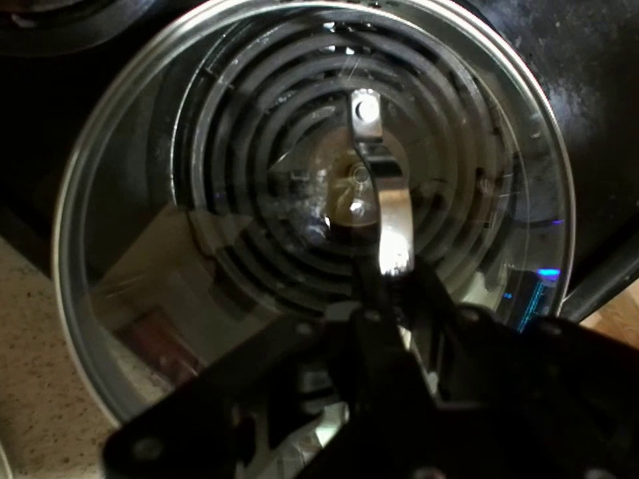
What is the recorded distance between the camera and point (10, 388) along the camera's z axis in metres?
0.334

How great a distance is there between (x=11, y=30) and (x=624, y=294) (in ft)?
5.038

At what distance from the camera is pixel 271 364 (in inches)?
4.14

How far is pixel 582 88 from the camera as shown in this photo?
30.7 centimetres

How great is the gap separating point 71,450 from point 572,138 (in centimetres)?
40.5

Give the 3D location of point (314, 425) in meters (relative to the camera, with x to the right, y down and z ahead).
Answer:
(-0.001, 0.047, 0.124)

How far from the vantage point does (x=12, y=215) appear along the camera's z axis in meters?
0.264

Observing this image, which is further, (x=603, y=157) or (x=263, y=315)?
(x=603, y=157)

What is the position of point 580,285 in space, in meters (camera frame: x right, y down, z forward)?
(0.172, 0.030, 0.330)

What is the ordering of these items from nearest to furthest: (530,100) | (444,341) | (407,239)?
(444,341) → (407,239) → (530,100)

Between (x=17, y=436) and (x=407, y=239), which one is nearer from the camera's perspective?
(x=407, y=239)

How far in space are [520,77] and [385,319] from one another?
0.134 meters

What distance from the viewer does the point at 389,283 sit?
6.32 inches

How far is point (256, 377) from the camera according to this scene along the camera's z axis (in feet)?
0.329

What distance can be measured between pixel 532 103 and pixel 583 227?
5.95 inches

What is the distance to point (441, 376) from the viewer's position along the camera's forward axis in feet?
0.435

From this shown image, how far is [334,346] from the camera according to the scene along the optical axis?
0.122 metres

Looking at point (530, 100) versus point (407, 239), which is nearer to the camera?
point (407, 239)

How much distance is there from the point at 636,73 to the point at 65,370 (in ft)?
1.389

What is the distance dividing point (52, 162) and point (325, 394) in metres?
0.225

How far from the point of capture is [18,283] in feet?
1.055

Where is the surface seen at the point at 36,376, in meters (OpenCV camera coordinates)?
(-0.198, 0.097, 0.336)

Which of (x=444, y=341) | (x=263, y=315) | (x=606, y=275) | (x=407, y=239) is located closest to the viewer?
(x=444, y=341)
